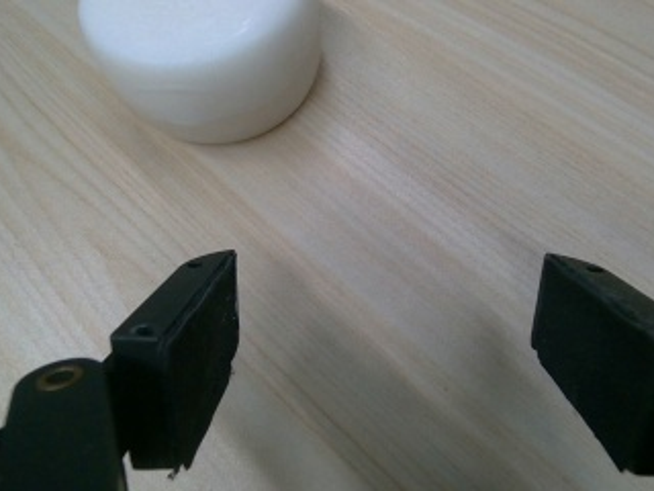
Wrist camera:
The distance from the camera to the surface at (168, 35) is 4.4 inches.
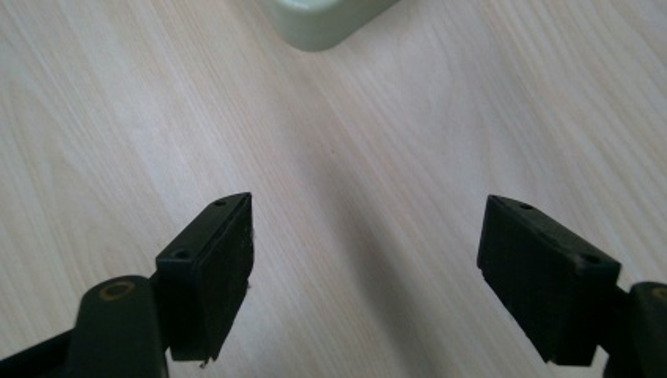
The distance from the camera to the surface at (463, 104) is 6.4 inches.
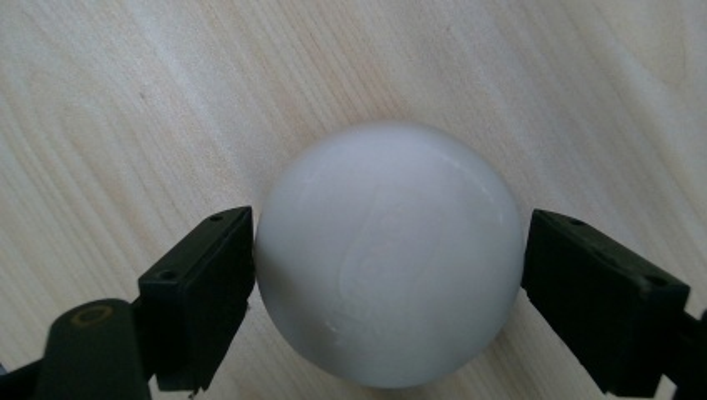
The distance from the camera to the surface at (576, 247) is 2.9 inches.
